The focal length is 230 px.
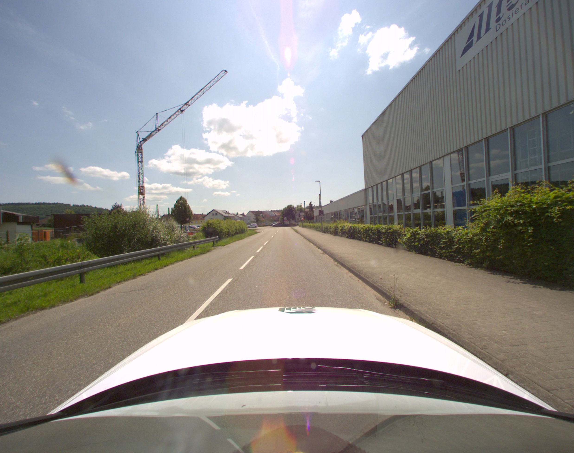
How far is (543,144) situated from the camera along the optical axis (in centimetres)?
639

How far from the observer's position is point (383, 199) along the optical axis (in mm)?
21027

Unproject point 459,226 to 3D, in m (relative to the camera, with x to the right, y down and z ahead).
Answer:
(5.56, -0.02, 7.08)

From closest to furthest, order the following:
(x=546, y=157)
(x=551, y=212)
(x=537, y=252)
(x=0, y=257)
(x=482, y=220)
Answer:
(x=551, y=212), (x=537, y=252), (x=482, y=220), (x=546, y=157), (x=0, y=257)

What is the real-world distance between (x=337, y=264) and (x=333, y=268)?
0.79m

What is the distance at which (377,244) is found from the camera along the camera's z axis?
38.0 ft

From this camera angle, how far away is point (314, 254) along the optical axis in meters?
10.6

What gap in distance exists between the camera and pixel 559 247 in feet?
12.6

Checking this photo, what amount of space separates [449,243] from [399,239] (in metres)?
2.93

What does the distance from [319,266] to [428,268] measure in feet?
11.0

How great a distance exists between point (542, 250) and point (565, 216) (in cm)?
72

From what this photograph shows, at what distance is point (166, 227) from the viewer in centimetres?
1268

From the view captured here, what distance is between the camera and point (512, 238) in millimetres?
4644

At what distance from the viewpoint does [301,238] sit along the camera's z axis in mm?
22502

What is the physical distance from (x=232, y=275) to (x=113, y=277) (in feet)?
12.4

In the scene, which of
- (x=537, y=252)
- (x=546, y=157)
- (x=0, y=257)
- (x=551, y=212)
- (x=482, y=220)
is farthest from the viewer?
(x=0, y=257)

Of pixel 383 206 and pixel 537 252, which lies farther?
pixel 383 206

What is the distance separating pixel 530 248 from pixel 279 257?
7753mm

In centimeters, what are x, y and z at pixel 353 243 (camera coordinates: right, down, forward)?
(388, 95, 1307)

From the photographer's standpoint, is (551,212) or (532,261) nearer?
(551,212)

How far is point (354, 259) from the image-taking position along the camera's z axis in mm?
8044

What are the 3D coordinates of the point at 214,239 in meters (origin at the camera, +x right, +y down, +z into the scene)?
(-5.90, 1.02, 18.61)

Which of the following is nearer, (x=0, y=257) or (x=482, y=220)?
(x=482, y=220)
